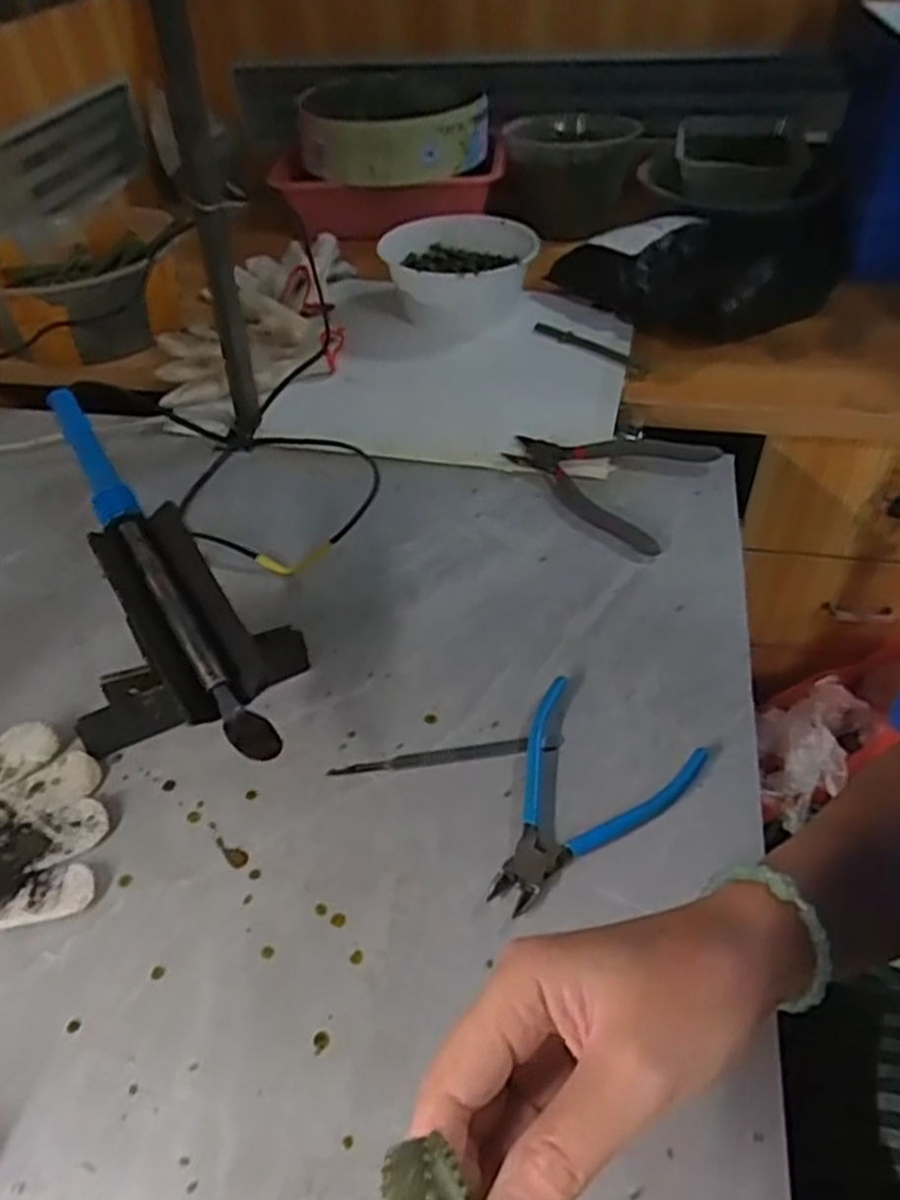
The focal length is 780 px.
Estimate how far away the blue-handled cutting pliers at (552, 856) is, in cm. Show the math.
Edges: (487, 901), (711, 750)
Actual size parallel to the image plane ≈ 15.5 cm
Size in pixels = √((711 - 487)² + (901 - 750)²) = 270 px
Distance = focal length · actual size / size in pixels = 780 · 15.5 / 270 = 44.8 cm
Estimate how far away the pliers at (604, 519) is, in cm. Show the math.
Edges: (504, 456), (721, 456)
Actual size parallel to the image plane ≈ 18.6 cm
Size in pixels = 721 - 504 = 217 px
Distance = focal length · actual size / size in pixels = 780 · 18.6 / 217 = 66.9 cm
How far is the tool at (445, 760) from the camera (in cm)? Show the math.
Edges: (328, 771), (561, 742)
Actual size parallel to the image plane ≈ 14.4 cm
Size in pixels = √((561 - 328)² + (771 - 742)²) = 235 px
Distance = focal length · actual size / size in pixels = 780 · 14.4 / 235 = 47.8 cm
